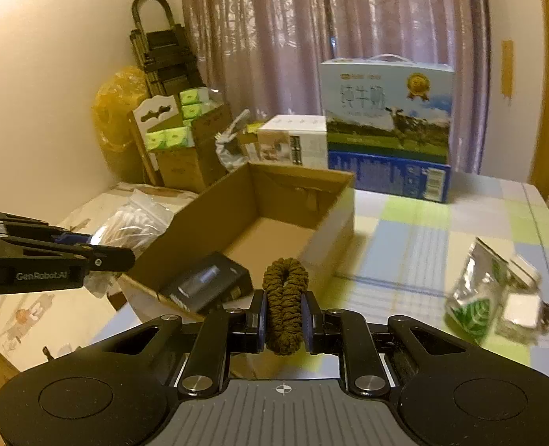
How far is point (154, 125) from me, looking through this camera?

roughly 1.454 metres

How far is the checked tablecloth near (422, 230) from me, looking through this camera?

roughly 0.515 metres

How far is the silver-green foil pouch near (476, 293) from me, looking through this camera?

roughly 0.326 metres

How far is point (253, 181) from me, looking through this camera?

roughly 0.574 metres

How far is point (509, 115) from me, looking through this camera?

roughly 0.777 metres

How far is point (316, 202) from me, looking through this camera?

roughly 0.525 metres

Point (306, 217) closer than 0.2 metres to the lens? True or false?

false

